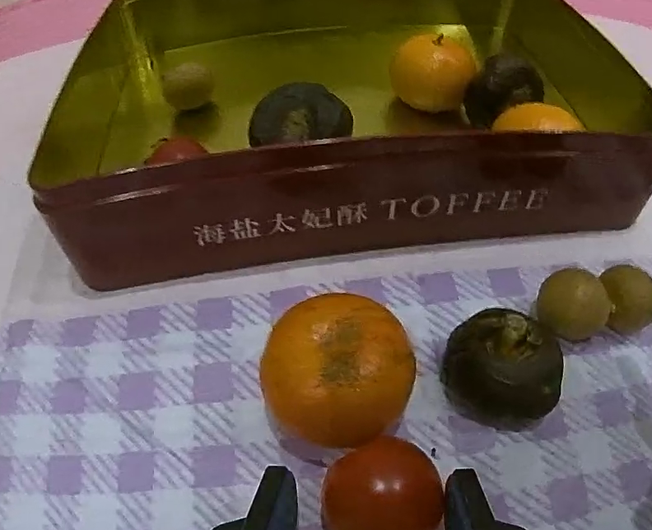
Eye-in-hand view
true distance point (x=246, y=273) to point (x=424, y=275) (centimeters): 6.2
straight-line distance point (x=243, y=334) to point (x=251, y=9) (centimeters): 20.3
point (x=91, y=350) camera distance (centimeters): 15.8
